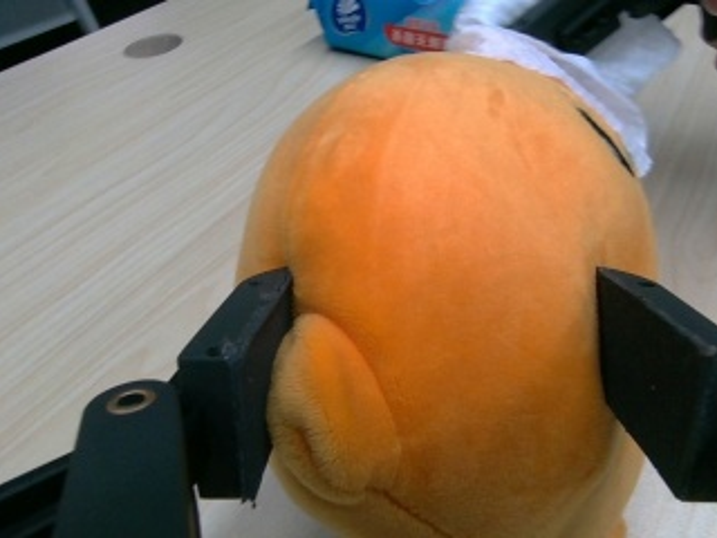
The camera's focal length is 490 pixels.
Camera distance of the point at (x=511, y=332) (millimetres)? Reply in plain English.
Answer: The depth is 81 mm.
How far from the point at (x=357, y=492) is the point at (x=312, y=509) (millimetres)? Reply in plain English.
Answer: That's roughly 14 mm.
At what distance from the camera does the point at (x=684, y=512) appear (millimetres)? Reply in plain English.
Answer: Around 138 mm.
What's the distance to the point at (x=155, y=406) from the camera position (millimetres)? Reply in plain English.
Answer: Depth: 66 mm.
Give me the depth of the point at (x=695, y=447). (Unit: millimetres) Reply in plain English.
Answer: That's 66 mm.
